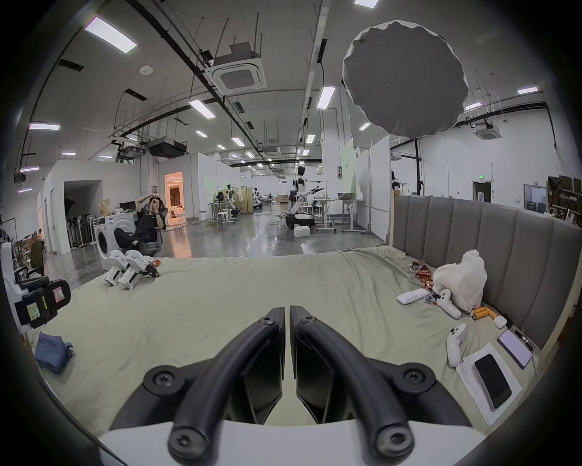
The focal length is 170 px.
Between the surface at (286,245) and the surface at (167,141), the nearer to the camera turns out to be the surface at (286,245).
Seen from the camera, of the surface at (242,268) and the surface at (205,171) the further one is the surface at (205,171).
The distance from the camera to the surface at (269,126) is 6.51 meters.
